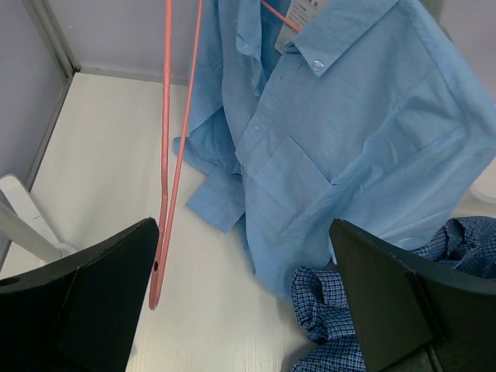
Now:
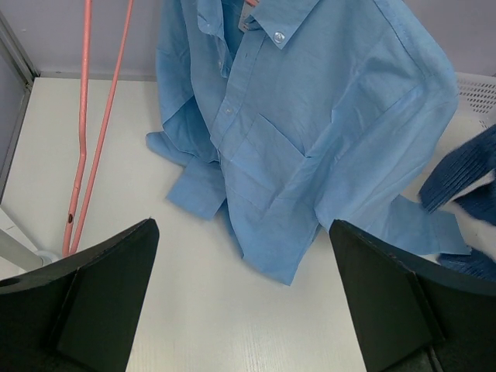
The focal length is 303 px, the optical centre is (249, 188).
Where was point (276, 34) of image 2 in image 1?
[315, 62]
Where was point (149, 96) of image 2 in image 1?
[181, 100]
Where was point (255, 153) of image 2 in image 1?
[279, 172]
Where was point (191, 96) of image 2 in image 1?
[220, 107]
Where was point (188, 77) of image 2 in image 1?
[221, 88]
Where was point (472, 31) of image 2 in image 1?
out of view
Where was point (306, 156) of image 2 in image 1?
[332, 183]
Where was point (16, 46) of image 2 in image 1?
[61, 42]
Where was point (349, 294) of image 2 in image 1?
on the gripper
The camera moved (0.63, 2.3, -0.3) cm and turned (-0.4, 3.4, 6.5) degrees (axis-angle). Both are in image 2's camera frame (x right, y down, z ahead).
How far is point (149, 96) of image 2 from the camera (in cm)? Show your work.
Match in image 1: (181, 100)
Lens distortion: small
Without the rotation = (181, 100) rotated by (0.4, -3.4, -6.5) degrees = (152, 106)
Shift in y = 106 − 96 = 10 px
Pixels from centre = 106 − 188 = -82 px
Depth = (focal length × move down − pixels from centre × move ahead) ÷ shift = (303 × 2.3 − (-82) × (-0.3)) ÷ 10 = (696.9 − 24.6) ÷ 10 = 672.3 ÷ 10 = 67.2 cm
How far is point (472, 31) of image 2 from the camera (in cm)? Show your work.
Match in image 1: out of view, so can't triangulate
Estimated depth ≈ 69.1 cm
